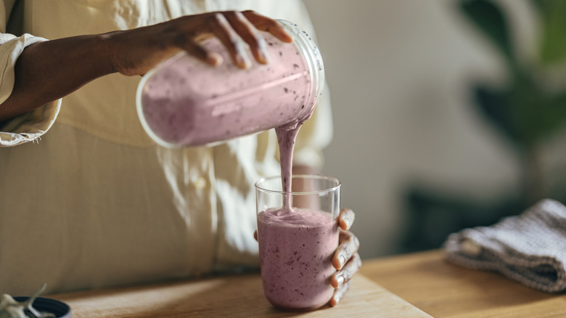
Q: How far does the camera sit from the glass jar (inches)? Return JSON.
A: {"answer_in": 25.7}
Q: How far does the camera sit from the clear glass tumbler (inches)? Return JSON.
A: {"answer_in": 30.9}
Q: How far does the camera sit from the spot at pixel (213, 2) (inches)? Return JSON.
A: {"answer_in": 37.3}
Q: How far does the camera sit from the spot at pixel (123, 16) (inches)? Return JSON.
A: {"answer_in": 34.4}
Q: How far does the camera sit from the spot at pixel (244, 49) (inches)? Return JSON.
A: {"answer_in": 26.3}
